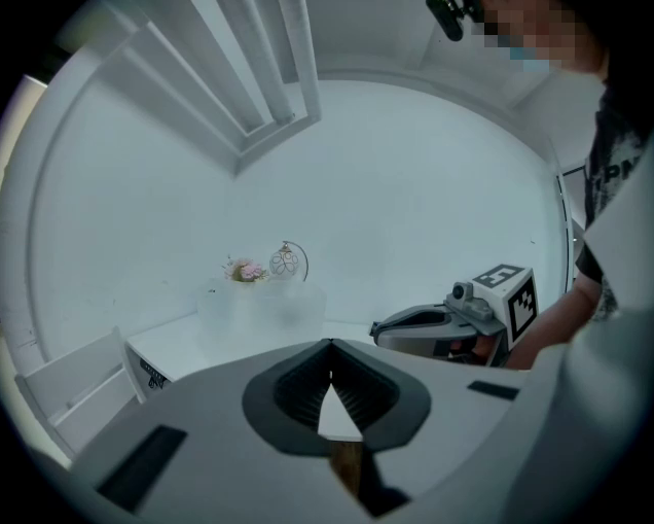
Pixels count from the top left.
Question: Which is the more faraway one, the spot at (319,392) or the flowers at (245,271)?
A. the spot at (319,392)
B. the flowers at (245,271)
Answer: B. the flowers at (245,271)

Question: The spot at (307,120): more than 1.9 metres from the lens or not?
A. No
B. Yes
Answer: A. No

